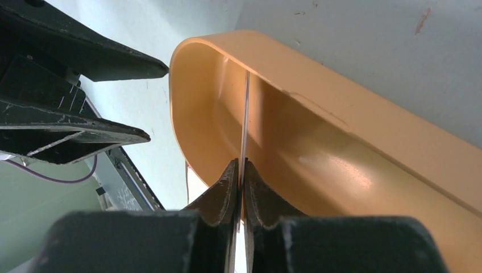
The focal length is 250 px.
Distance of the orange tray at 364,121 from the gripper fingertips in inches?
Answer: 3.1 inches
